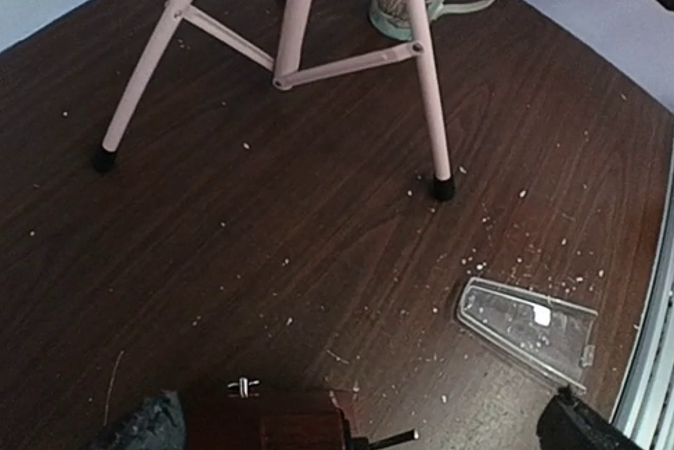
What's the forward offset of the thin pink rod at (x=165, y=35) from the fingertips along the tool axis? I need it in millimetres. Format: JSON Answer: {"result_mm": 234}
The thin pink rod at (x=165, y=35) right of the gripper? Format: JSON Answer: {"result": false}
